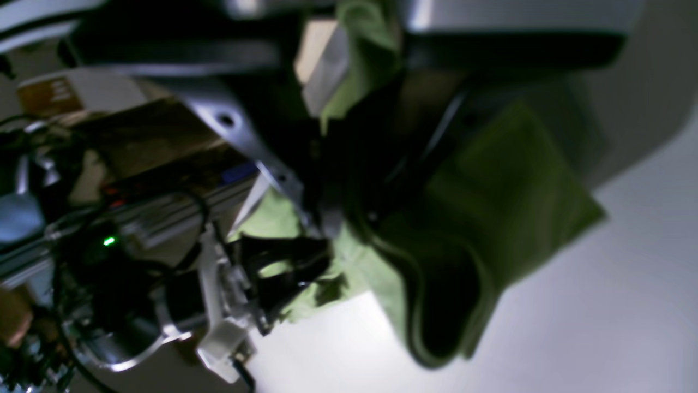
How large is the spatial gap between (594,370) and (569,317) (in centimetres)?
4.0

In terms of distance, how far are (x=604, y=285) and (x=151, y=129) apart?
97.5 centimetres

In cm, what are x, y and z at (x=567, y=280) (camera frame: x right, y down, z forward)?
(14.2, 5.5, 19.0)

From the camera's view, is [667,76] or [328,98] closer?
[667,76]

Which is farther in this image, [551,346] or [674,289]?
[551,346]

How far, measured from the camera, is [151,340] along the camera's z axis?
0.903ft

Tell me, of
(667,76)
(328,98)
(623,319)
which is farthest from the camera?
(328,98)

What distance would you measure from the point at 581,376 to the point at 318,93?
0.967 ft

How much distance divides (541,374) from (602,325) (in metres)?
0.067

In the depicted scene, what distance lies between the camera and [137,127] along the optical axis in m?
0.794

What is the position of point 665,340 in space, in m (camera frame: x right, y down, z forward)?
(0.185, 0.085, 0.159)

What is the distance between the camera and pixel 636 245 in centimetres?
16.0

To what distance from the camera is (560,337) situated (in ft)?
0.663

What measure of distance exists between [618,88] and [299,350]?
1.839 ft

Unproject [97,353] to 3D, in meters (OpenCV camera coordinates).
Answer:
(-0.230, 0.145, 0.266)

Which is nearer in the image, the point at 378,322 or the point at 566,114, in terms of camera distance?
the point at 566,114

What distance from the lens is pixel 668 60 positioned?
12.2 centimetres

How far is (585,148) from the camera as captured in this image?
159mm

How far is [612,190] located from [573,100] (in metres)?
0.053

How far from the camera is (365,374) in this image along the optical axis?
0.396 metres

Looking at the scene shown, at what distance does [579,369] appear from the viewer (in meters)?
0.200

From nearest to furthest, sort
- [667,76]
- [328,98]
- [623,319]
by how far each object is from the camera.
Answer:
[667,76]
[623,319]
[328,98]

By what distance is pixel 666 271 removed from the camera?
151 millimetres
